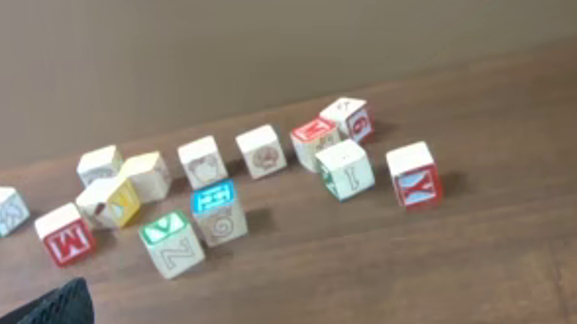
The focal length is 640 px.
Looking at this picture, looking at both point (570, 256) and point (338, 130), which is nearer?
point (570, 256)

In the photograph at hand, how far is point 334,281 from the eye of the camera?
40.1 centimetres

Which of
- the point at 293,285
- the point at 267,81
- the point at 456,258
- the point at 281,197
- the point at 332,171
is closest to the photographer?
the point at 456,258

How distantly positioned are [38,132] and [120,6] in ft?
0.572

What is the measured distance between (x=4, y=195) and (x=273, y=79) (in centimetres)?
25.6

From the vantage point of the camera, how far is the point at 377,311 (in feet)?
1.204

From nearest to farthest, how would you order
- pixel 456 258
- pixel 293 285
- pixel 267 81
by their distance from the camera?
pixel 456 258, pixel 293 285, pixel 267 81

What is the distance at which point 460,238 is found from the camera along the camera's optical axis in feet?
1.288

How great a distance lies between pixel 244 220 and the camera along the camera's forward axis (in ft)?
1.556

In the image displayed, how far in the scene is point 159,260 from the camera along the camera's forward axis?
0.460 meters

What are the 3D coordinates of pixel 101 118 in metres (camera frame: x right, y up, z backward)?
(-0.188, 0.047, -0.699)

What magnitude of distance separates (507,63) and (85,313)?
0.543 meters

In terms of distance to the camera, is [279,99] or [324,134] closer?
[324,134]

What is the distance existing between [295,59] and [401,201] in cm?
24.3

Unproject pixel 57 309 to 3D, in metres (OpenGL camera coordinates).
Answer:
(-0.030, -0.020, -0.096)

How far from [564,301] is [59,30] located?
0.529 m

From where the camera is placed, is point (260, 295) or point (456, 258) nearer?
point (456, 258)

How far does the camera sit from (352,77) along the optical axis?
2.094 ft

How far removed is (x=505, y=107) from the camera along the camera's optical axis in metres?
0.510

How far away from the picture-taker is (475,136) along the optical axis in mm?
486

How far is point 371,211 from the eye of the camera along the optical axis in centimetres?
44.9

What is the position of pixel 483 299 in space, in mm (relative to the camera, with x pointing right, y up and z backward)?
(107, -75, -345)

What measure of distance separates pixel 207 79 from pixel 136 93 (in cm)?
7.4
